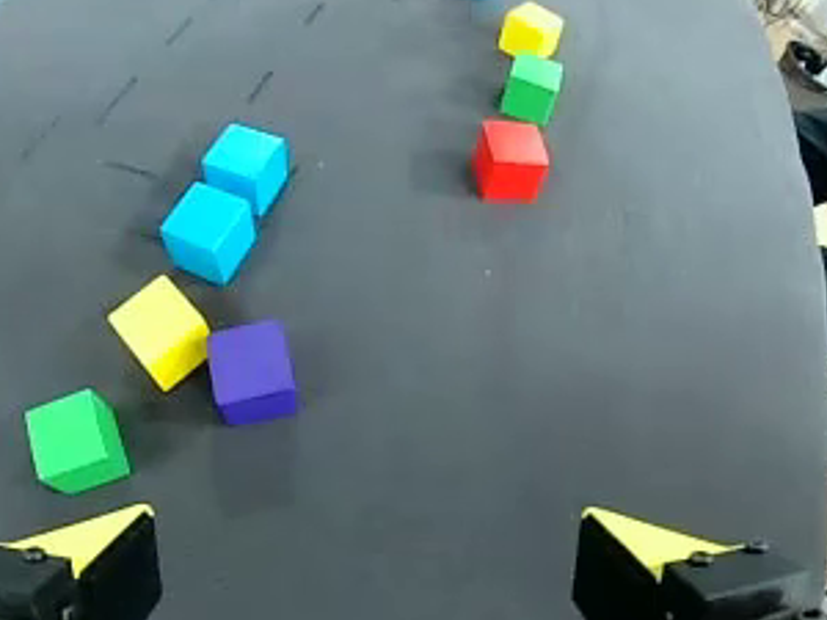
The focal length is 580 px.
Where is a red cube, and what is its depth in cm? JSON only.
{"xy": [514, 152], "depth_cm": 27.5}
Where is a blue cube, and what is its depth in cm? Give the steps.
Pixel: (208, 235)
Edges: (185, 267), (233, 196)
Apparent size = √((233 - 185)² + (267 - 196)²) = 86 px
Real size ≈ 3.8 cm
Depth = focal length · real size / apparent size = 580 · 3.8 / 86 = 25.6 cm
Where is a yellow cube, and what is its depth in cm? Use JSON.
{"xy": [164, 332], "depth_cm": 21.9}
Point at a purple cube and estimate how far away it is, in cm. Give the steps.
Pixel: (249, 359)
Edges: (214, 380), (289, 365)
Apparent size = √((289 - 214)² + (380 - 365)²) = 76 px
Real size ≈ 2.9 cm
Depth = focal length · real size / apparent size = 580 · 2.9 / 76 = 22.1 cm
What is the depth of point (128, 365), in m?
0.243
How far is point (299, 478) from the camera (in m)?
0.224
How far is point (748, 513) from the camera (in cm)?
21.9
